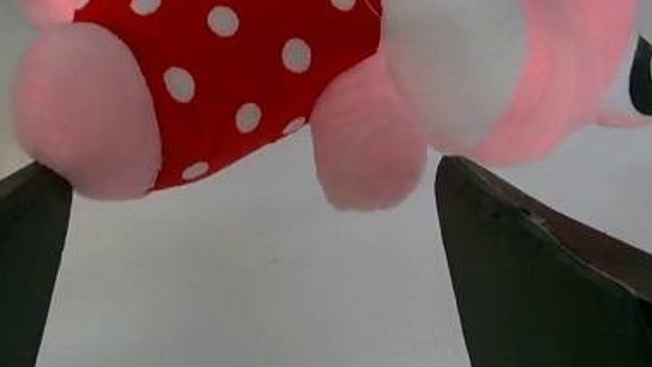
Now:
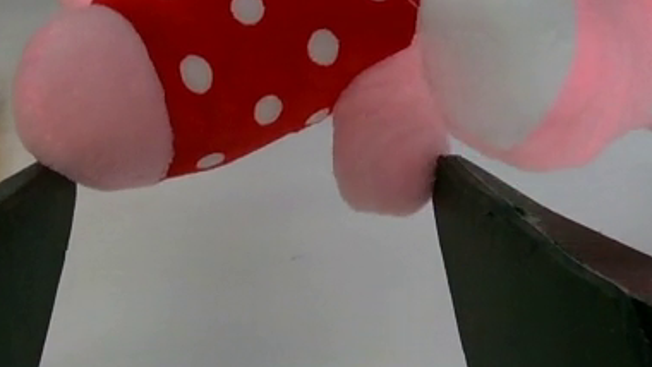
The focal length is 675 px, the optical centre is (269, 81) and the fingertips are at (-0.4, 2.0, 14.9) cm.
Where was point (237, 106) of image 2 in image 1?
[219, 114]
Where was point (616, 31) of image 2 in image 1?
[561, 33]
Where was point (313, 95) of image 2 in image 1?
[290, 101]
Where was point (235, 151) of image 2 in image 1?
[219, 160]
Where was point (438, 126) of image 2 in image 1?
[408, 125]
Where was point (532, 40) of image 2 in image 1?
[486, 43]
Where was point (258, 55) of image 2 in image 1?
[236, 65]
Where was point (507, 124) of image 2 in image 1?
[470, 121]
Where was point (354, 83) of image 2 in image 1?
[328, 88]
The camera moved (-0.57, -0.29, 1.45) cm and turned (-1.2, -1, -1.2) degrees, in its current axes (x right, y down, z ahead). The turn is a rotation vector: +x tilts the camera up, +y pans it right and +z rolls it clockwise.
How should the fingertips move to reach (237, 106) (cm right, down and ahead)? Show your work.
Same point in image 1: (219, 114)
Lens distortion: small
Without the rotation = (219, 114) rotated by (1.2, 1, 1.2) degrees = (230, 99)
Shift in x = 230 − 237 = -7 px, too small to triangulate
Estimated depth ≈ 14.1 cm
Right of the camera = (x − centre x) × depth ÷ focal length = (237 − 269) × 14.1 ÷ 675 = -0.7 cm
Down from the camera = (y − centre y) × depth ÷ focal length = (106 − 81) × 14.1 ÷ 675 = 0.5 cm
From the fingertips = (right, down, depth) − fingertips = (-0.7, 0.5, 14.1) − (-0.4, 2.0, 14.9) = (-0.3, -1.5, -0.8) cm
Would closing now pinch that exact spot? maybe
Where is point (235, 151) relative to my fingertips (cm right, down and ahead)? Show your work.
Same point in image 1: (219, 160)
Lens distortion: small
Without the rotation = (219, 160) rotated by (1.2, 1, 1.2) degrees = (229, 145)
Shift in x = 229 − 235 = -6 px, too small to triangulate
Estimated depth ≈ 14.6 cm
Right of the camera = (x − centre x) × depth ÷ focal length = (235 − 269) × 14.6 ÷ 675 = -0.7 cm
Down from the camera = (y − centre y) × depth ÷ focal length = (151 − 81) × 14.6 ÷ 675 = 1.5 cm
From the fingertips = (right, down, depth) − fingertips = (-0.7, 1.5, 14.6) − (-0.4, 2.0, 14.9) = (-0.3, -0.5, -0.3) cm
Would closing now pinch that exact spot? yes
